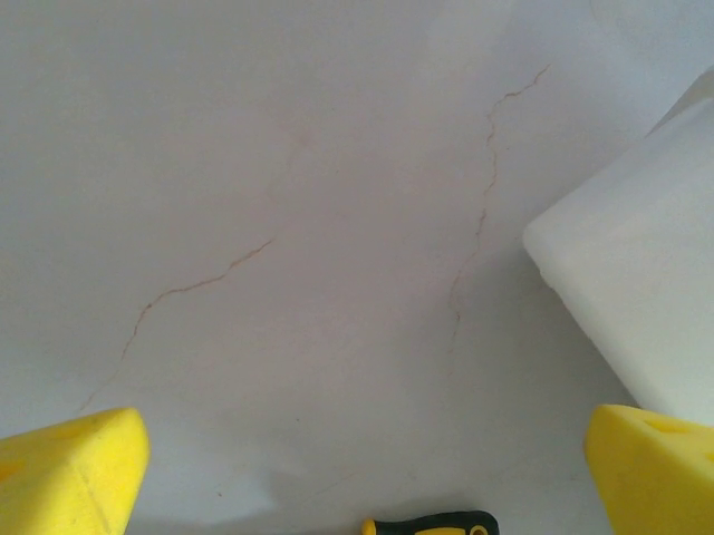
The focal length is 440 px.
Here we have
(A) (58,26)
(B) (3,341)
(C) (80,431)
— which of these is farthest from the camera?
(A) (58,26)

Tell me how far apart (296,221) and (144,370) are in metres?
0.10

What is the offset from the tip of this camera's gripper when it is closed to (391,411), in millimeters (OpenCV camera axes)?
(15, 36, 120)

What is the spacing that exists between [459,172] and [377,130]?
0.06 meters

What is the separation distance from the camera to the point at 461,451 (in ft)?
0.70

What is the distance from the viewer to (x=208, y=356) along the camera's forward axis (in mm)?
209

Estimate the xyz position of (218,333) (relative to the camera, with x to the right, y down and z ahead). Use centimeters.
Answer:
(-6.8, 3.3, 21.3)

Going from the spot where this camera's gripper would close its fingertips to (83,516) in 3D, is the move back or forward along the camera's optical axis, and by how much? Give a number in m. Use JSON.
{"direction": "back", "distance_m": 0.019}

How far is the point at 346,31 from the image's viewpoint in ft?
0.95

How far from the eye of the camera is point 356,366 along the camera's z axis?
0.22 m

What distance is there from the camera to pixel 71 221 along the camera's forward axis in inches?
8.69

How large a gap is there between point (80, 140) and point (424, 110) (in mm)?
199

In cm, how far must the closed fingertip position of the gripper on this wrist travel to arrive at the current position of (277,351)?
12.8

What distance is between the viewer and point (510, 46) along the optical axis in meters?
0.31

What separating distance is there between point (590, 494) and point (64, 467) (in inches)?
9.14

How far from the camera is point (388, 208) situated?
250mm

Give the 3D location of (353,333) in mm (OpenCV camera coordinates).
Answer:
(-2, 34, 223)

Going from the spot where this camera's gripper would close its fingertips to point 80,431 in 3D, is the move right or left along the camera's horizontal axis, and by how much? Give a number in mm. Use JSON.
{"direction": "left", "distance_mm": 53}

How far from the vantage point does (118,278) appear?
21.5cm

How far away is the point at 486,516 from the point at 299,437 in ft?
0.30

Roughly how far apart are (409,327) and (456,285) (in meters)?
0.04

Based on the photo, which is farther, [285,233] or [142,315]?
[285,233]

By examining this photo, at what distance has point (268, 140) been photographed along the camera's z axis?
252mm

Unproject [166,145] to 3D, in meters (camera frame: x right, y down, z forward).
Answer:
(-0.106, -0.067, 0.242)

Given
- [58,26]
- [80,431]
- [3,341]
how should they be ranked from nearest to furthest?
[80,431] < [3,341] < [58,26]

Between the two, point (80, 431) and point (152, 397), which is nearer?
point (80, 431)

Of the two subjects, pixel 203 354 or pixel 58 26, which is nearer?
pixel 203 354
